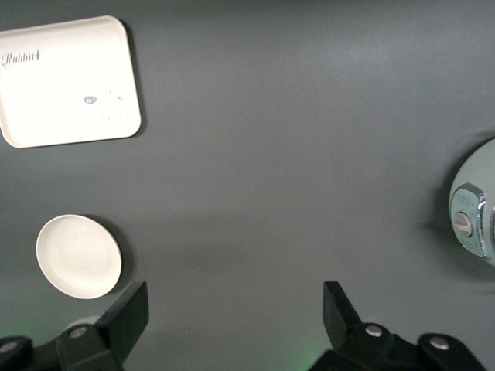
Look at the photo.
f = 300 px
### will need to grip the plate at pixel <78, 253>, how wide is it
0.191 m.

